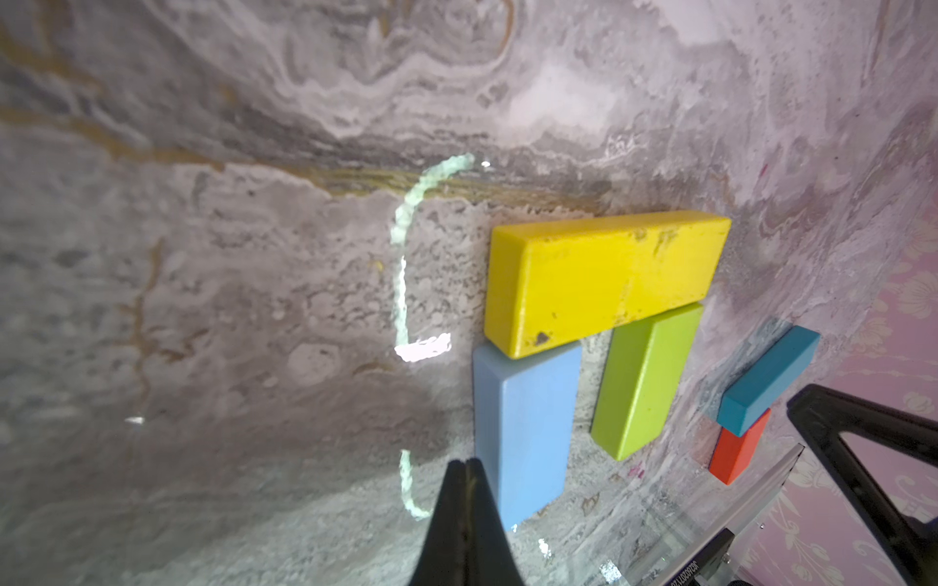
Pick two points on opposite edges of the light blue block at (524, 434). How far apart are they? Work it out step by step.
True size ≈ 3.1 cm
Edges: (475, 434), (570, 434)
Size in the image = 570 - 475 = 95 px
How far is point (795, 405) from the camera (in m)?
0.145
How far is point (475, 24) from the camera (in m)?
0.064
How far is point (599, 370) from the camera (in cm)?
13.1
